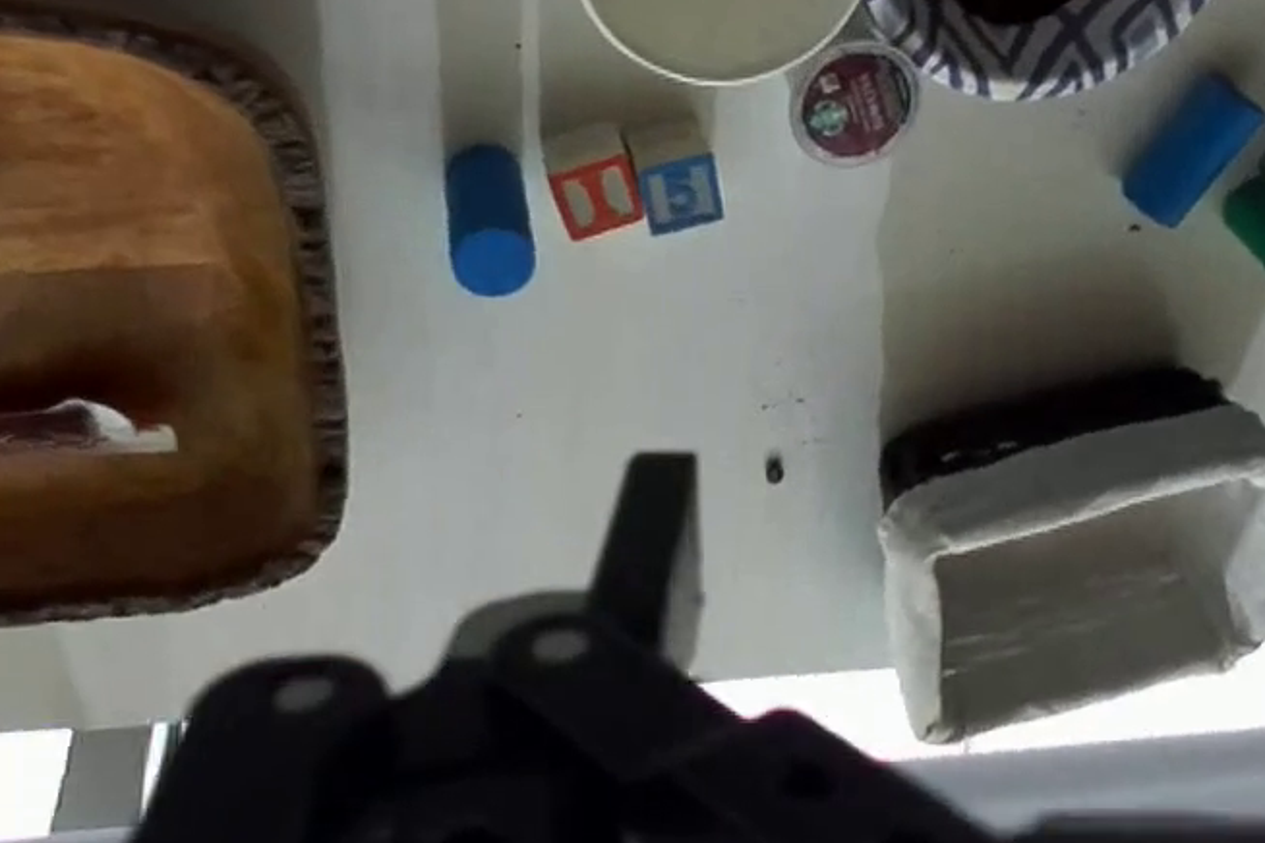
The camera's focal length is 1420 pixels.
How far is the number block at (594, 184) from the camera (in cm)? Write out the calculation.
Real span ≈ 4.0 cm
Edges: (576, 130), (610, 230)
Apparent span = √((610 - 576)² + (230 - 130)²) = 106 px
Depth = focal length · real span / apparent span = 1420 · 4.0 / 106 = 53.6 cm
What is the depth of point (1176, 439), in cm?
66.4
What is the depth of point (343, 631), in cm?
66.5
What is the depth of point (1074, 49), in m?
0.532
